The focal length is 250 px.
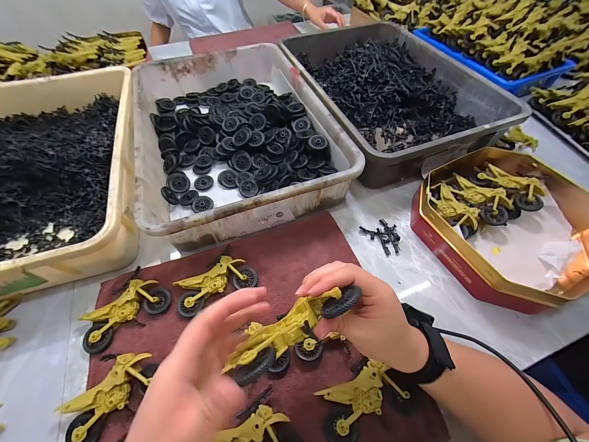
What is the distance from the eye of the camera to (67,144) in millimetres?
481

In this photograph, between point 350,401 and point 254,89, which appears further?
point 254,89

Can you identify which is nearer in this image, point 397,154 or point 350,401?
point 350,401

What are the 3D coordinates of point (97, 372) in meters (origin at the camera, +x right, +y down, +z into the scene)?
(-0.258, 0.198, 0.325)

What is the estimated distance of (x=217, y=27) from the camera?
950 mm

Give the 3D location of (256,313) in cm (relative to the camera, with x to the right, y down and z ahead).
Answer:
(-3.6, 8.9, 23.7)

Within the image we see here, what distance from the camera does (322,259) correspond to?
1.340 ft

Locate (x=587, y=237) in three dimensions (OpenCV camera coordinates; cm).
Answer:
(49.1, 2.7, 41.4)

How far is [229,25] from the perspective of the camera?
0.971m

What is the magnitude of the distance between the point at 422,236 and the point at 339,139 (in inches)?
8.77

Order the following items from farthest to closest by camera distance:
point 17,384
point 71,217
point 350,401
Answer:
point 71,217, point 17,384, point 350,401

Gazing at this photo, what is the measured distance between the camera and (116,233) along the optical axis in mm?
355

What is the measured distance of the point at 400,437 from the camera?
10.89 inches

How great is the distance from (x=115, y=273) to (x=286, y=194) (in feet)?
1.004

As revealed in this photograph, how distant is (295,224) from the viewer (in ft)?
1.463

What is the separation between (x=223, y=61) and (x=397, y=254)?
64.0 centimetres

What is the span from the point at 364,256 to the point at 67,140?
2.000ft

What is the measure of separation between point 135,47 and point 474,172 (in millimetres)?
966

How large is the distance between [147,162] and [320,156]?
318 millimetres

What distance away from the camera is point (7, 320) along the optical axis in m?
0.350

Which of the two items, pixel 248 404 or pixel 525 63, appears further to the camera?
pixel 525 63

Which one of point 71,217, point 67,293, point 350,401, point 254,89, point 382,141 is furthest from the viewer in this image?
point 254,89

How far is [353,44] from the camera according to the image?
72.9cm
